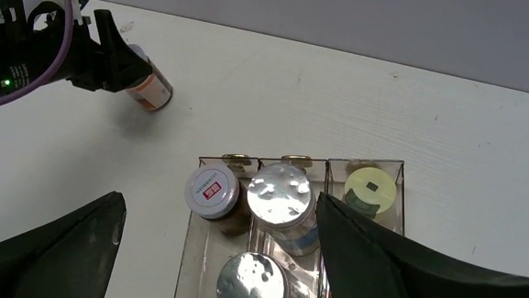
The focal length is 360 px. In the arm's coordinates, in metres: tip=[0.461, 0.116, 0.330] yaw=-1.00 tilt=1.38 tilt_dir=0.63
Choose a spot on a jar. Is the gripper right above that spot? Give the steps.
Jar: pixel (260, 295)
Where the gripper would land: (286, 272)
Gap right in the image ~ -0.021 m
Gap up in the image ~ -0.018 m
Image right, in the arm's axes = (cos(yaw), sin(yaw)) = (cos(-1.00), sin(-1.00)) = (0.540, -0.841)
Image up, in the arm's axes = (-sin(yaw), cos(yaw)) = (0.841, 0.540)
Move = gap right * image right + gap up * image up = -0.021 * (0.540, -0.841) + (-0.018) * (0.841, 0.540) = (-0.026, 0.008) m
Goal = tip + move = (0.461, 0.116) + (-0.026, 0.008) = (0.435, 0.124) m
Length of the move = sqrt((-0.026)**2 + 0.008**2) = 0.027 m
Lined up (within 0.02 m)? 0.027 >= 0.02, so no
